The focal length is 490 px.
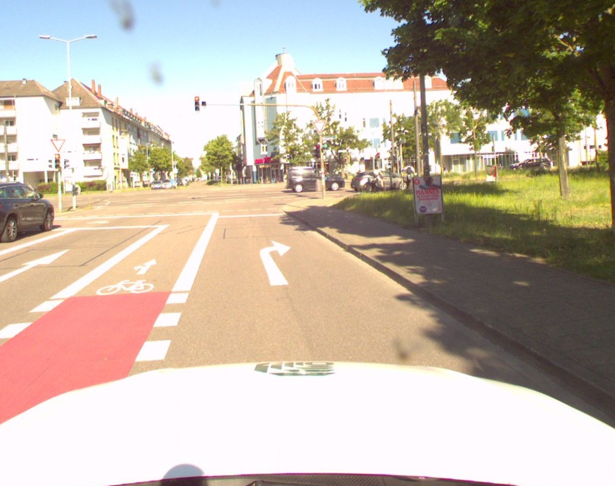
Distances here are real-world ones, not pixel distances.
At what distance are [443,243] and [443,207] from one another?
5.02 metres

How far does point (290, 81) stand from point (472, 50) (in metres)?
69.5

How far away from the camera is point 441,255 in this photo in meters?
8.02

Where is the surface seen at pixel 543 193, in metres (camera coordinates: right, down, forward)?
(9.30, -2.01, 19.57)

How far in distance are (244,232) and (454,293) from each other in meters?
8.71

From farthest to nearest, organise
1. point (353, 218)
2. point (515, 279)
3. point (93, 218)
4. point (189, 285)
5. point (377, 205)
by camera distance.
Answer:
point (93, 218)
point (377, 205)
point (353, 218)
point (189, 285)
point (515, 279)

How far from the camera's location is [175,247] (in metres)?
11.0

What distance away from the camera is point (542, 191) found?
67.0 feet

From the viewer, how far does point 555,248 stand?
7.76 metres

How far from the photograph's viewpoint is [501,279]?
6.26m

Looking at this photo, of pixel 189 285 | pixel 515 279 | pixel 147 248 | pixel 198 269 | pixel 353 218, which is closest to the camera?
pixel 515 279

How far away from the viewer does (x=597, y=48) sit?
21.3 ft

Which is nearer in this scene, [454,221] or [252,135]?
[454,221]

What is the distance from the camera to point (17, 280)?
25.9 ft

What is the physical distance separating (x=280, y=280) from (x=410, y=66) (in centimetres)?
432

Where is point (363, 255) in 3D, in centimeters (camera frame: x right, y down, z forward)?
(98, 18, 884)

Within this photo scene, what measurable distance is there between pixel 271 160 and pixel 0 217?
63419mm

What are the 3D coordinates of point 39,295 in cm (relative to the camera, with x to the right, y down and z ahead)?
(-373, 70, 675)

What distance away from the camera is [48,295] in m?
6.80

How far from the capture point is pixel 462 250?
833cm

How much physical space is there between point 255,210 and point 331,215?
696cm

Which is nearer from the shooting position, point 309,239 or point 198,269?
point 198,269

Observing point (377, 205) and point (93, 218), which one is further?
point (93, 218)
